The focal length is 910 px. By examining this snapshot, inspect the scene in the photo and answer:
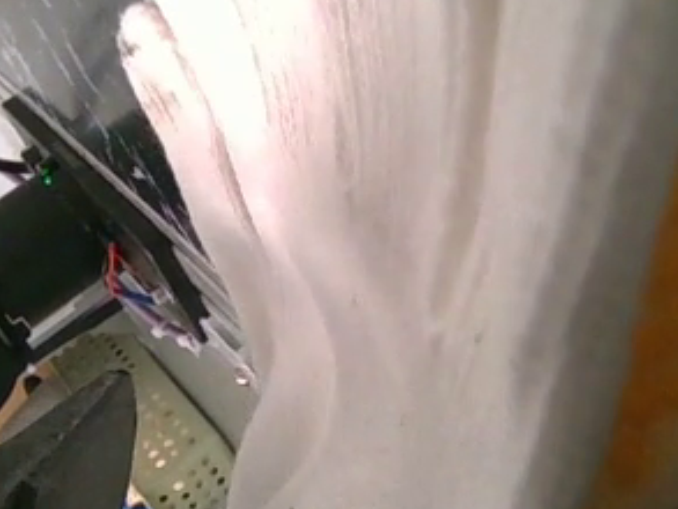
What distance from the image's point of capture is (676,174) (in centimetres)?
5.7

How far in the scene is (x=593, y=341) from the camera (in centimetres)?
6.1

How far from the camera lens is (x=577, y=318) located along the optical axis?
0.06 metres

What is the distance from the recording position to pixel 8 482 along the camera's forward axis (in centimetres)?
9.0

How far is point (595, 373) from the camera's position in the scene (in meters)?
0.06

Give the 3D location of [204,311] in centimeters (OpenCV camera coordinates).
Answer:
(-6.0, 2.5, 40.2)

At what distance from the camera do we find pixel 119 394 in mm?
126

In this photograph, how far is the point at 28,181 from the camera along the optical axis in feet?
1.46

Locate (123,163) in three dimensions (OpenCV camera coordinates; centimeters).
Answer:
(-8.4, -3.5, 35.0)

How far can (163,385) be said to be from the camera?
81.4 cm

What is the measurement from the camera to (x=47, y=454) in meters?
0.10

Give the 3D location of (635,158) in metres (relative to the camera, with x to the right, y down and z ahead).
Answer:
(0.018, -0.006, 0.057)
